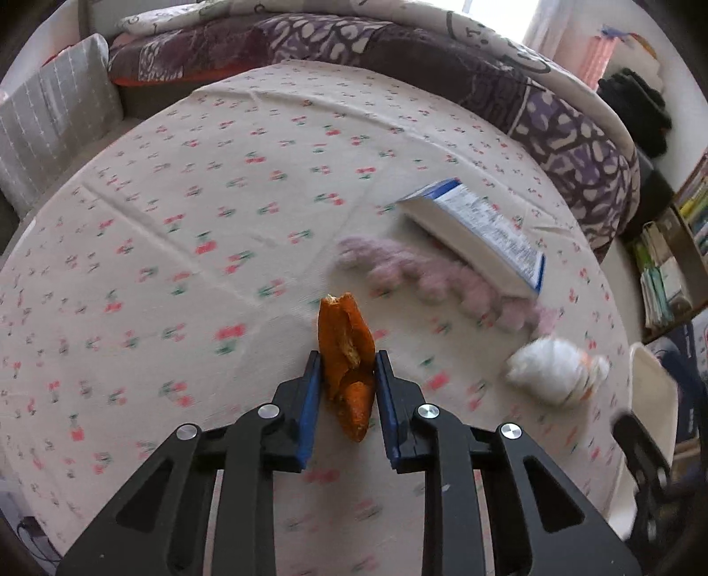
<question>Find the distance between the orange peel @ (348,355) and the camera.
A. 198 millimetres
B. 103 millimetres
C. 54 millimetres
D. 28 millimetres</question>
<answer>B</answer>
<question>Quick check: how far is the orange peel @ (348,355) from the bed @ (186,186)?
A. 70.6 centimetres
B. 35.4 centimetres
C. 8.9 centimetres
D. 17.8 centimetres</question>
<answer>D</answer>
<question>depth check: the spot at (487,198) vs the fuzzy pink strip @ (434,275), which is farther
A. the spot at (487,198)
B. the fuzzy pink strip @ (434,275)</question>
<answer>A</answer>
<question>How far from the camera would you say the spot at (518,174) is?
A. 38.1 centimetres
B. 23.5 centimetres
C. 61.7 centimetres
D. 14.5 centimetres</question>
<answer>B</answer>
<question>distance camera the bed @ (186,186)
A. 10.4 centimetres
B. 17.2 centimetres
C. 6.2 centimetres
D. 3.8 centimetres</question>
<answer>B</answer>
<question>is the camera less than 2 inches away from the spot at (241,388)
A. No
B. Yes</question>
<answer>A</answer>
